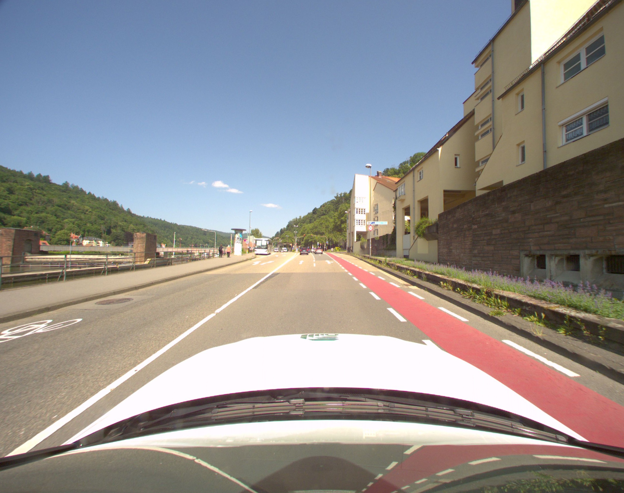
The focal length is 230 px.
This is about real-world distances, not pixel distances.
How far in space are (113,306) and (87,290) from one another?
2320 millimetres

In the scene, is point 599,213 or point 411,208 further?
point 411,208

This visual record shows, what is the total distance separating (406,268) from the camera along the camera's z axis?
11.6m

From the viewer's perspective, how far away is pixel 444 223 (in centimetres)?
1580

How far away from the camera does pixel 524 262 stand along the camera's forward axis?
8.81 metres

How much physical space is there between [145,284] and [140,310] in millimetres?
4417

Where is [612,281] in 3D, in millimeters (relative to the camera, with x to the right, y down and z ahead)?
(7799, 945, 6143)

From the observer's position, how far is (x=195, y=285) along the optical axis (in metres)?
9.76

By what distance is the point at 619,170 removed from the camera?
19.5 feet

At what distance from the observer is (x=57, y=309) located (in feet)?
20.0

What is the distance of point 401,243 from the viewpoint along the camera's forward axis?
27.4 metres

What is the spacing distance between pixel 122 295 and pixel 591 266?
14.5m

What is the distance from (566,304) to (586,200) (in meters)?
4.93

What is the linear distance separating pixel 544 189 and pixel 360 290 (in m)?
7.16

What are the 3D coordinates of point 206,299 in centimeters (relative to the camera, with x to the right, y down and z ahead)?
(-332, 162, 707)

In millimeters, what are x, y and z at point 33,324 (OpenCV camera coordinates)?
(-6026, 1665, 4977)

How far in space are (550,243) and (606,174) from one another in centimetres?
238

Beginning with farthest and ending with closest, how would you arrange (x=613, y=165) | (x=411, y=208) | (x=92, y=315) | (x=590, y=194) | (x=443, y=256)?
1. (x=411, y=208)
2. (x=443, y=256)
3. (x=590, y=194)
4. (x=613, y=165)
5. (x=92, y=315)

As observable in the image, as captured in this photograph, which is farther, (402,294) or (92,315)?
(402,294)

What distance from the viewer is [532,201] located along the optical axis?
846cm

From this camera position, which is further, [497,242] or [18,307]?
[497,242]

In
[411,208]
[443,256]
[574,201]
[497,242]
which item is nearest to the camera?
[574,201]

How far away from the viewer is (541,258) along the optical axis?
840cm
